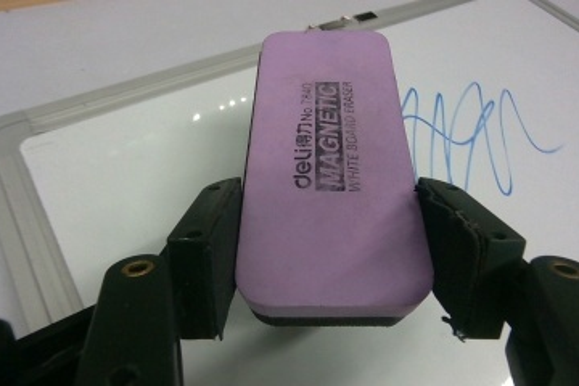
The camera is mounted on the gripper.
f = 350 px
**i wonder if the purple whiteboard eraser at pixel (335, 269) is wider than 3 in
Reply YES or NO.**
NO

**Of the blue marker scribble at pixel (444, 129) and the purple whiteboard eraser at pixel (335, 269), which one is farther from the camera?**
The blue marker scribble, it's more distant.

